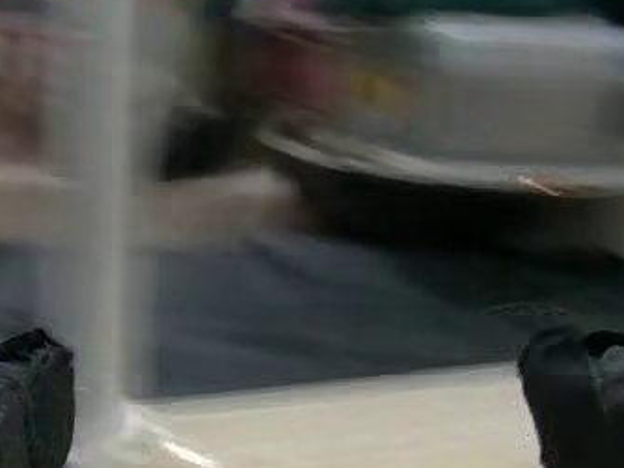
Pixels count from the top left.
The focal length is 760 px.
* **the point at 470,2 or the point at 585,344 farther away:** the point at 470,2
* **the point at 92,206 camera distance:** 0.271 meters
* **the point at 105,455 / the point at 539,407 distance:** 0.227 meters
